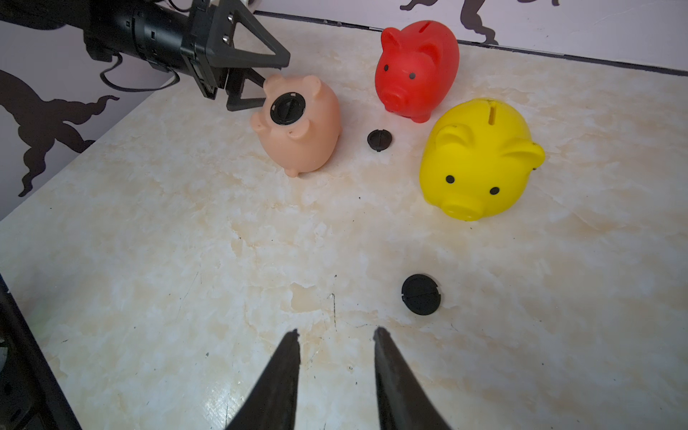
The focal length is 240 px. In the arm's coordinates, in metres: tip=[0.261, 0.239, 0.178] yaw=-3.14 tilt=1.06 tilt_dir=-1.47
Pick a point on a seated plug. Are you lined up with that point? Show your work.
Seated plug: at (288, 108)
Where the gripper would land if lowered vertically: (366, 365)
Offset right in the image ~ -0.071 m
Offset up in the image ~ 0.239 m
Image right, in the arm's axes = (cos(yaw), sin(yaw)) = (cos(-3.14), sin(-3.14)) = (-1.000, -0.002)
Image up, in the arm's axes = (-sin(yaw), cos(yaw)) = (0.002, -1.000)
Move = offset right * image right + offset up * image up = -0.071 * (-1.000, -0.002) + 0.239 * (0.002, -1.000) = (0.071, -0.239) m
Target = tip + move = (0.261, 0.239) + (0.071, -0.239) = (0.332, 0.000) m
Distance to move = sqrt(0.071**2 + (-0.239)**2) = 0.249 m
Lined up (within 0.02 m)? 0.249 >= 0.02, so no
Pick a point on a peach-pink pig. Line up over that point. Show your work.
Peach-pink pig: at (309, 127)
Where the gripper would land if lowered vertically: (366, 365)
Offset right in the image ~ -0.044 m
Offset up in the image ~ 0.210 m
Image right, in the arm's axes = (cos(yaw), sin(yaw)) = (cos(-3.14), sin(-3.14)) = (-1.000, -0.002)
Image up, in the arm's axes = (-sin(yaw), cos(yaw)) = (0.002, -1.000)
Move = offset right * image right + offset up * image up = -0.044 * (-1.000, -0.002) + 0.210 * (0.002, -1.000) = (0.044, -0.210) m
Target = tip + move = (0.261, 0.239) + (0.044, -0.210) = (0.305, 0.029) m
Distance to move = sqrt(0.044**2 + (-0.210)**2) = 0.215 m
Lined up to begin with (within 0.02 m)? 0.215 >= 0.02, so no
